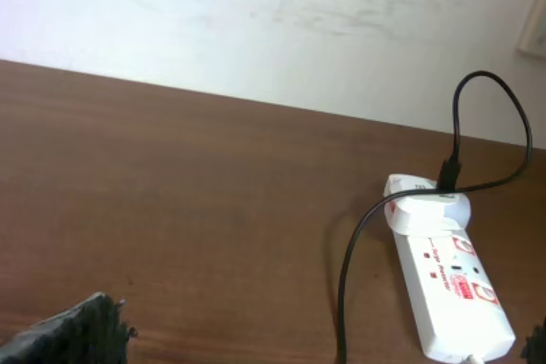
[INFO] TCP line-up move for the power strip: Right by 0.088 m and down by 0.157 m.
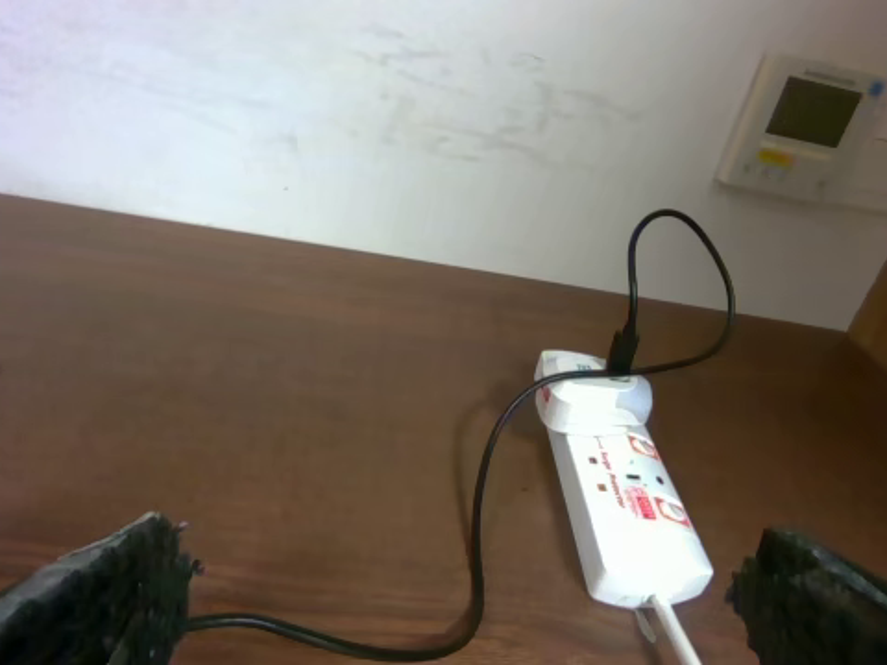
[INFO] TCP line-up move for the power strip: Right by 0.086 m and down by 0.157 m.
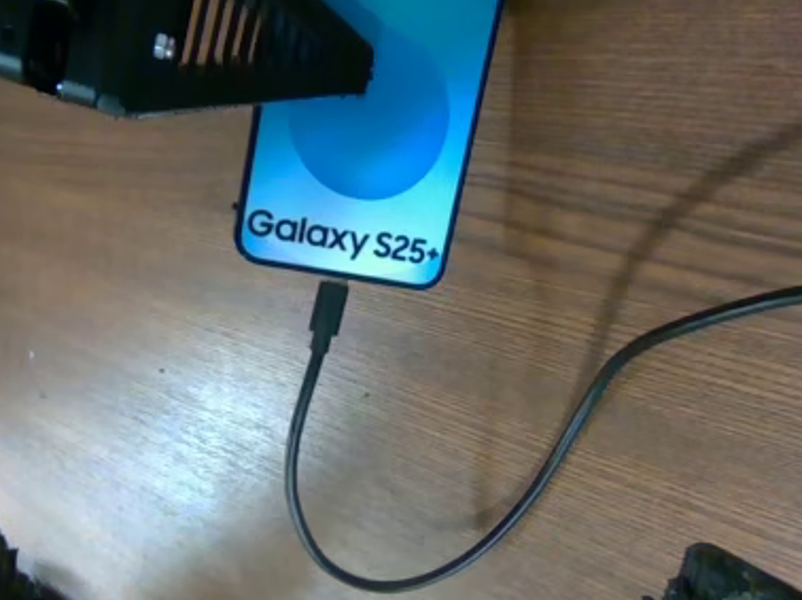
[INFO] TCP line-up move for the phone: Right by 0.002 m and up by 0.025 m.
